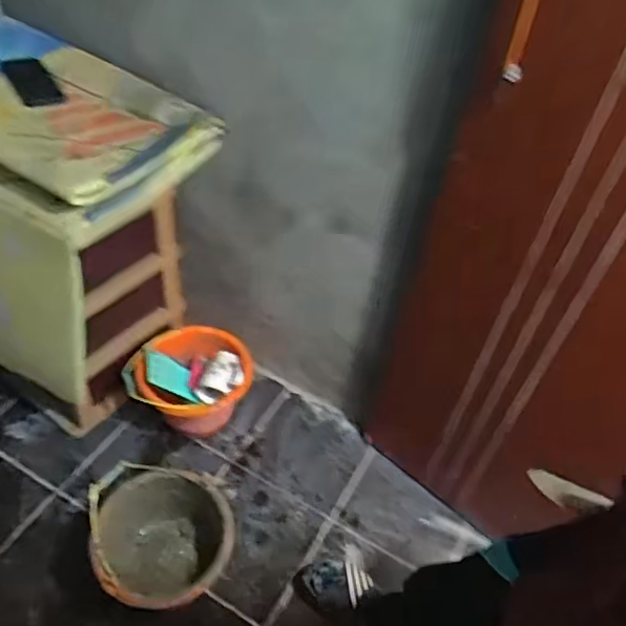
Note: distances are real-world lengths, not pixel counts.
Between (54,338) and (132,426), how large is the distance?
0.51m

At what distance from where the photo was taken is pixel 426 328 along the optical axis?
1277mm

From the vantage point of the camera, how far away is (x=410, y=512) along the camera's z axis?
5.093 ft

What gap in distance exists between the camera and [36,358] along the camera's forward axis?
46.38 inches

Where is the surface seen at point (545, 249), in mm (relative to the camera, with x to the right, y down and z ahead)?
(387, -106, 1008)

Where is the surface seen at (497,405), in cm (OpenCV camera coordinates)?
(37.6, 18.9, 123.5)

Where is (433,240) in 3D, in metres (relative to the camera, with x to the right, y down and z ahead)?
(0.230, -0.139, 1.158)

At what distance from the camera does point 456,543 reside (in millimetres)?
1488

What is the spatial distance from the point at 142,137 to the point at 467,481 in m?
0.99

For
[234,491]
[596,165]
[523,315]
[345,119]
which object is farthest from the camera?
[234,491]

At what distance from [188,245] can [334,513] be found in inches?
29.87

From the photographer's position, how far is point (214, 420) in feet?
5.16

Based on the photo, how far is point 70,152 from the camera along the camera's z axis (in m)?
1.04

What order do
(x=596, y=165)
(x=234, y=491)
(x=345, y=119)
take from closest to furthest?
(x=596, y=165), (x=345, y=119), (x=234, y=491)

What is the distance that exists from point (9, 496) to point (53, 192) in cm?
83.9

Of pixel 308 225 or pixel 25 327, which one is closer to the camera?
pixel 25 327

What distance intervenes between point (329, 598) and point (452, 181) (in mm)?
876

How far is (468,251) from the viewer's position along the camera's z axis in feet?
3.85

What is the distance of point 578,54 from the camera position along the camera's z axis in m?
0.83

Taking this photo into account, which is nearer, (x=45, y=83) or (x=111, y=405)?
(x=45, y=83)

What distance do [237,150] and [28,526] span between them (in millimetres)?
972

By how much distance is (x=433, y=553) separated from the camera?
4.813 feet

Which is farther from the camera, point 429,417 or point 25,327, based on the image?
point 429,417
